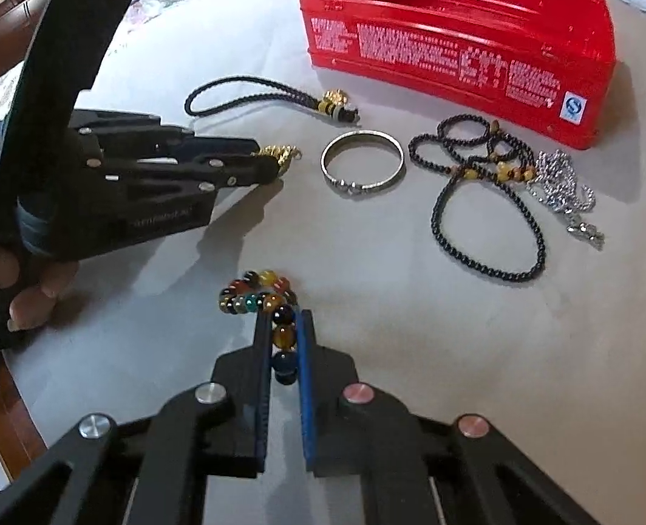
Which one is less deep in the scene, pixel <291, 390> or pixel <282, 264>?
pixel <291, 390>
Is pixel <119, 384> at a shallower depth than pixel <135, 447>? Reply YES or NO.
NO
distance from pixel <521, 167> to pixel <374, 323>? A rough figure will do.
13 cm
